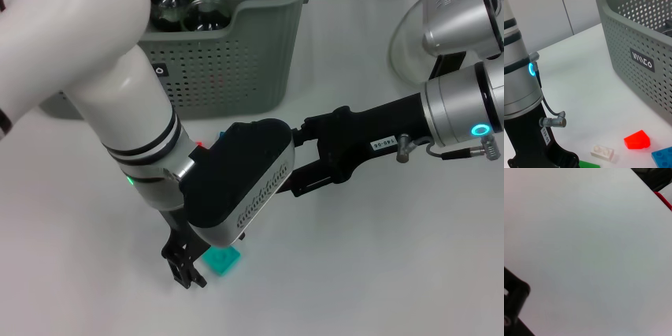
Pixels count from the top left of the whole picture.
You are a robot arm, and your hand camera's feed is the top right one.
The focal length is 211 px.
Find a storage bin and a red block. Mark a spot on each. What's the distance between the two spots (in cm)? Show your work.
Storage bin: pixel (643, 59), depth ≈ 29.4 cm
Red block: pixel (637, 139), depth ≈ 30.7 cm
Offset in the image plane ≈ 11.4 cm
Depth offset = 30.7 − 29.4 = 1.3 cm
Straight-line distance = √(offset in the image plane² + depth offset²) = √(11.4² + 1.3²) = 11.5 cm
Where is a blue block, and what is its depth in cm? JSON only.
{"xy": [663, 158], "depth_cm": 28.0}
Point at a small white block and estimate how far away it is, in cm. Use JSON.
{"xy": [602, 151], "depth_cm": 32.0}
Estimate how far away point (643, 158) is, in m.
0.300
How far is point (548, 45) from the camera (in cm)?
71.6
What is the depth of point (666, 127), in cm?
32.3
